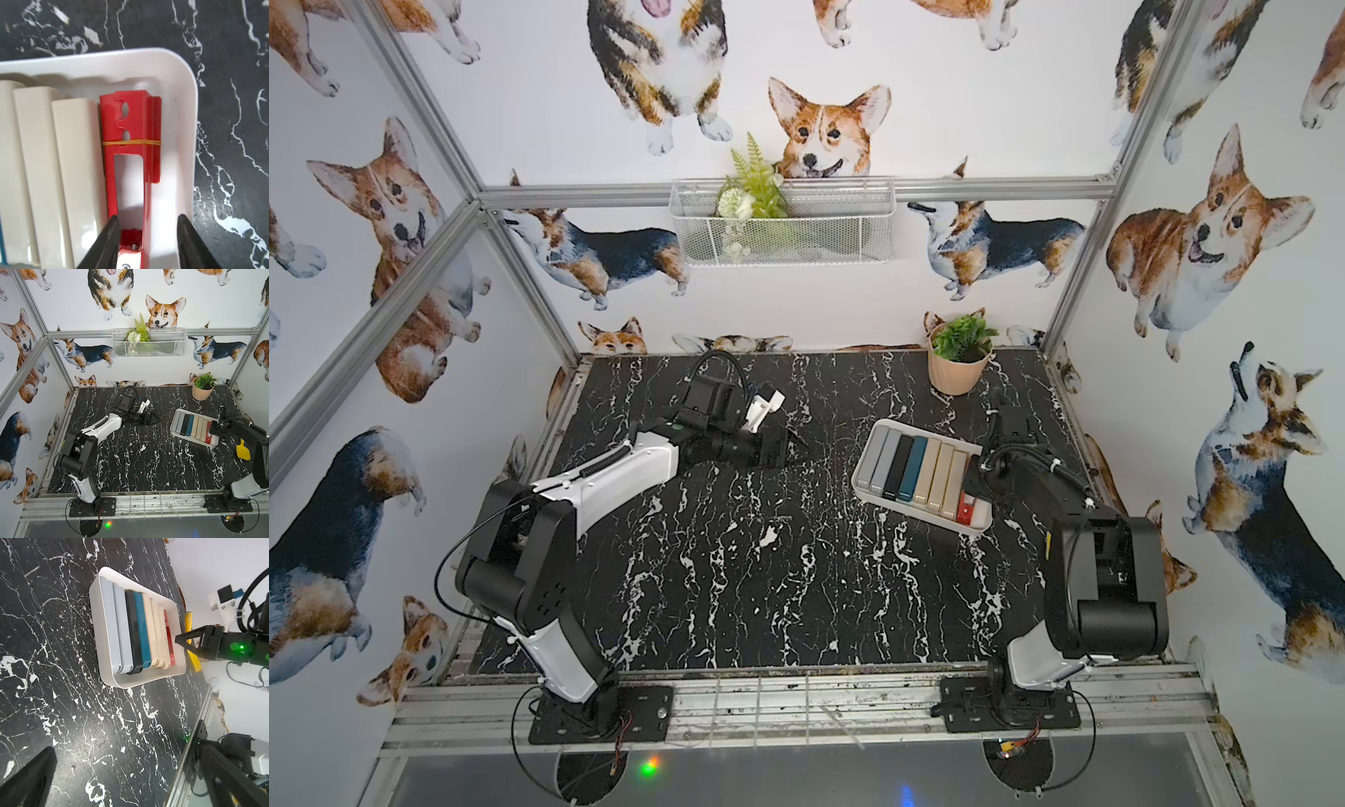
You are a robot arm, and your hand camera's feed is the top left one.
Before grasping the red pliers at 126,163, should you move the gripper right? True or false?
False
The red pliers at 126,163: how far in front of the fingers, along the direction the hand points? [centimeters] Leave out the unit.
4.9
